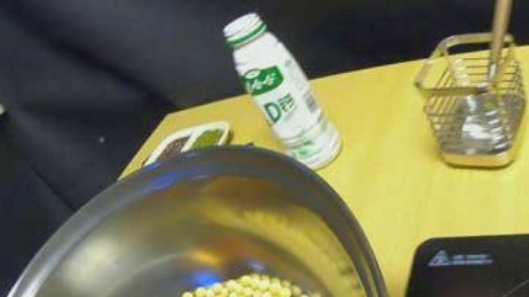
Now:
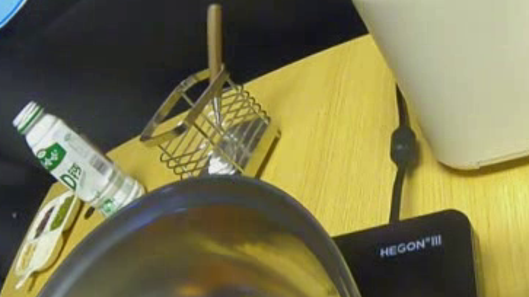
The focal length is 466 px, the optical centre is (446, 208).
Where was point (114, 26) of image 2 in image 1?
out of view
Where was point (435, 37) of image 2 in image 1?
out of view
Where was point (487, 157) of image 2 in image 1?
out of view
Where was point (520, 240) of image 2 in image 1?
out of view
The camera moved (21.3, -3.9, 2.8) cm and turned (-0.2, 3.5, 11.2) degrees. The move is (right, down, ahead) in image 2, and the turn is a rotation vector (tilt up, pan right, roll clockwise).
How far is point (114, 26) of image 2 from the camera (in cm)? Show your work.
In image 1: out of view, so can't triangulate
Depth by eye ≈ 58.3 cm
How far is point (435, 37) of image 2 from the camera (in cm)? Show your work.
In image 1: out of view, so can't triangulate
Depth by eye ≈ 22.5 cm
